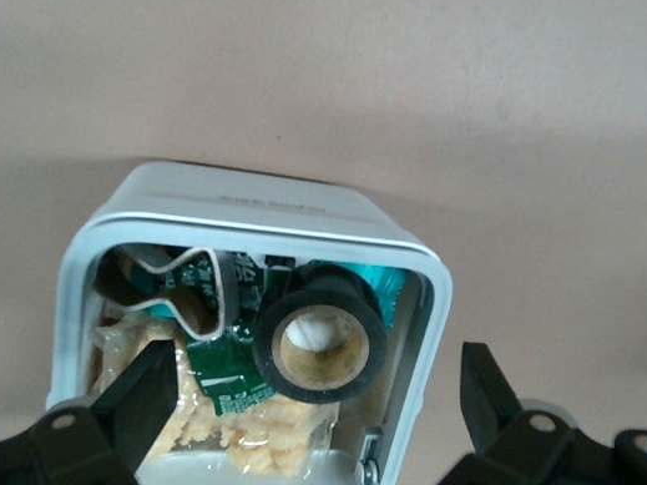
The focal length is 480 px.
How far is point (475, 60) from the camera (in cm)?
30.3
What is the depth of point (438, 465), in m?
0.390
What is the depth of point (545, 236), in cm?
35.3
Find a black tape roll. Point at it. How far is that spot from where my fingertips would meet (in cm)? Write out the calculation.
Where the fingertips would meet: at (318, 373), depth ~ 16.4 cm
Black tape roll: at (324, 297), depth ~ 18.1 cm
Ahead = object depth - fingertip depth = 18.1 - 16.4 = 1.7 cm
Right of the fingertips ~ 0.1 cm
Down from the fingertips ~ -2.2 cm
Distance = sqrt(ahead**2 + right**2 + down**2) = sqrt(1.7**2 + 0.1**2 + (-2.2)**2) = 2.8 cm
